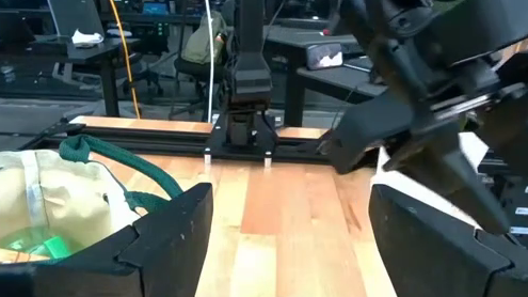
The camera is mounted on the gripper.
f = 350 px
Operator: In order to align with the bag at [28, 189], should the arm translate left or right?
(A) left (B) right
Robot: (A)
Operator: Distance from the jaw tips to the bag at [28, 189] along the approach axis?
(A) 8.8 cm (B) 15.3 cm
Robot: (B)
